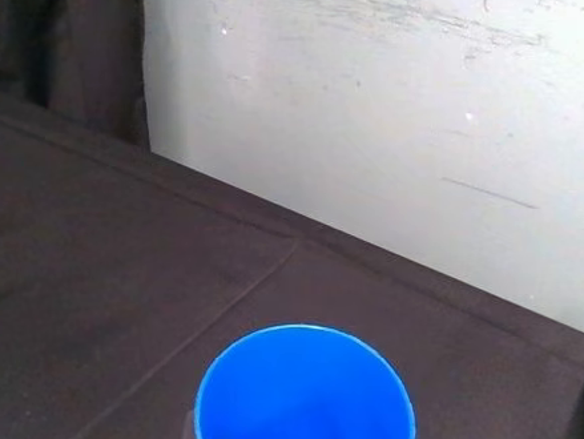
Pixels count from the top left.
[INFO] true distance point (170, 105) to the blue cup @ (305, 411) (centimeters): 87.6
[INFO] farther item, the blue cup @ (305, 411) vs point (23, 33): point (23, 33)
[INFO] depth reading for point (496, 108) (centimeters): 63.9
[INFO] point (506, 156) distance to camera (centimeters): 65.4
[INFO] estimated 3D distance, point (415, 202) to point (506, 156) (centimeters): 14.2
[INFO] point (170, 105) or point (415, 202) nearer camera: point (415, 202)
